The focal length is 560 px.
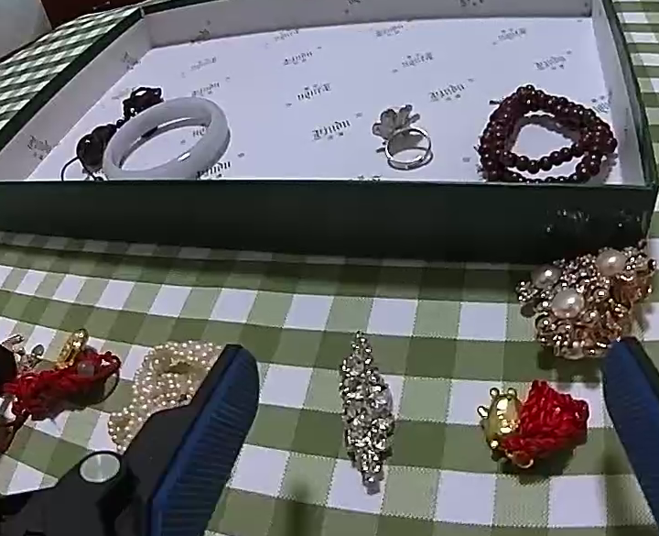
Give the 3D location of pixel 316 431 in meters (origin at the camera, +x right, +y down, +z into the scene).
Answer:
(-0.005, 0.047, 0.157)

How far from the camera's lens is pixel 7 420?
18.6cm

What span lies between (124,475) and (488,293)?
0.423 feet

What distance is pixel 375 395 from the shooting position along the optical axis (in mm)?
154

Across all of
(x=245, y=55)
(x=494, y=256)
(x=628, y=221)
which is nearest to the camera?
(x=628, y=221)

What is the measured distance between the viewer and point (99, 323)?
0.685 feet

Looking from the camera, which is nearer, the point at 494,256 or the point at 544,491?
the point at 544,491

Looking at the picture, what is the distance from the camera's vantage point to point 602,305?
0.142 meters

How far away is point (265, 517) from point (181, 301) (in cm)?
9.2

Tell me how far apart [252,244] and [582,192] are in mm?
121

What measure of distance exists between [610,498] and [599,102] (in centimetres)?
18.0

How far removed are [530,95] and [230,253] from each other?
0.466ft

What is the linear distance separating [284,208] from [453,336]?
0.231 ft

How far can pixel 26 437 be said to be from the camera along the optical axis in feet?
0.587

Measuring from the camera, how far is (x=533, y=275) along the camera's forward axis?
16.7 cm

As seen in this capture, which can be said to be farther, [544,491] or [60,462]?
[60,462]

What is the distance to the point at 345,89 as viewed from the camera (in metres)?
0.282

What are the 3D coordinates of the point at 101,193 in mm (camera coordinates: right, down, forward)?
(-94, -28, 215)

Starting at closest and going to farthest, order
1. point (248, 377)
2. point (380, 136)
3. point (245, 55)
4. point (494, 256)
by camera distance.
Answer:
1. point (248, 377)
2. point (494, 256)
3. point (380, 136)
4. point (245, 55)

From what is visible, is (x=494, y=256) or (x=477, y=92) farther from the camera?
(x=477, y=92)

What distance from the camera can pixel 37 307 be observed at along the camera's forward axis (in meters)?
0.226

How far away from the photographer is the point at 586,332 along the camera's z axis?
0.142 metres

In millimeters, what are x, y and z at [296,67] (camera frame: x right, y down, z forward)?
(-22, -117, 315)
